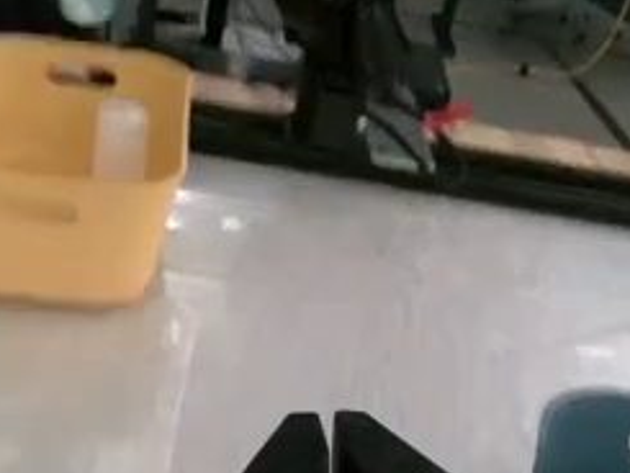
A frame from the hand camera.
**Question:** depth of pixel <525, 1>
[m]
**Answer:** The z-distance from the camera to pixel <525, 1> is 4.517 m.

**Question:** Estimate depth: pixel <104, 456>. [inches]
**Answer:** The z-distance from the camera to pixel <104, 456> is 13.7 in.

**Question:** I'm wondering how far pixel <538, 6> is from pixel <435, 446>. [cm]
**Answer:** The estimated distance from pixel <538, 6> to pixel <435, 446> is 444.1 cm.

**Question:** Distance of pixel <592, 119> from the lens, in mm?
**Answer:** Seen from the camera, pixel <592, 119> lies at a depth of 3526 mm.

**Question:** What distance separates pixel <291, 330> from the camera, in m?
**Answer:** In this image, the depth of pixel <291, 330> is roughly 0.460 m.

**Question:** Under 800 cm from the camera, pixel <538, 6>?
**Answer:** yes

